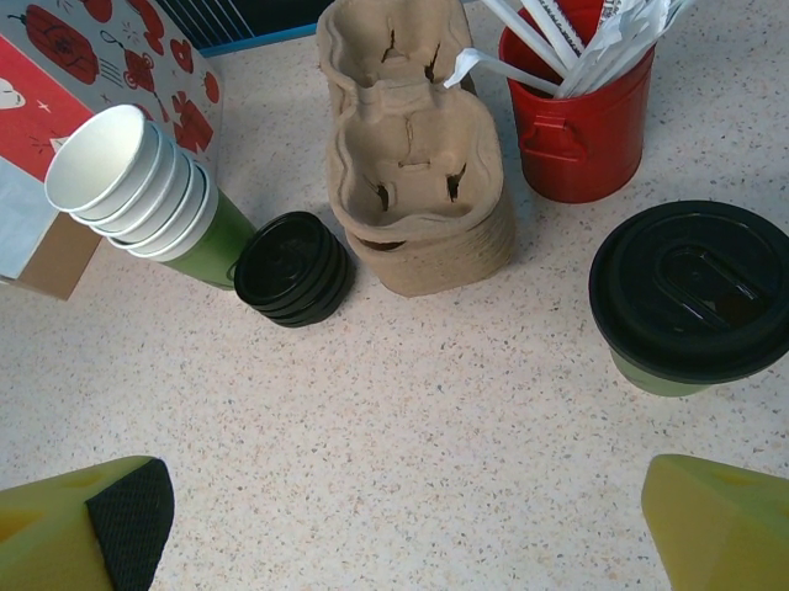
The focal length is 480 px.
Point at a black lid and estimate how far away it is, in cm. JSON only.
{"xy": [688, 280], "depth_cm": 21.4}
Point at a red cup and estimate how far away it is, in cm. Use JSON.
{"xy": [582, 142], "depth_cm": 30.7}
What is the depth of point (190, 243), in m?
0.371
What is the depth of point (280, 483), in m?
0.375
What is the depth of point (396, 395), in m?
0.368
